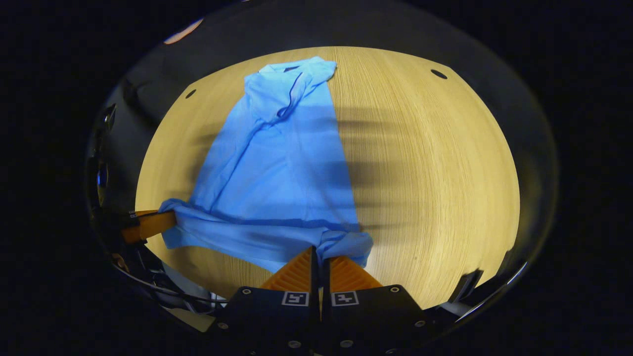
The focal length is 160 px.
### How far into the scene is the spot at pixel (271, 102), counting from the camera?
21.7 centimetres

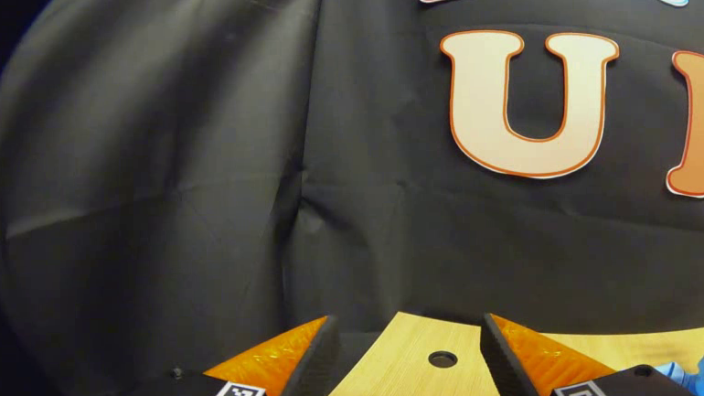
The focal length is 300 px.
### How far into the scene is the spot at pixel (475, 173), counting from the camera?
53.8 centimetres

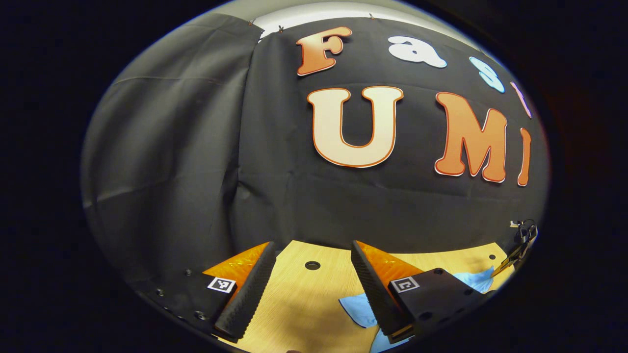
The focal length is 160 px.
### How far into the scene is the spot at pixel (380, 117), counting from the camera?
44.4 centimetres

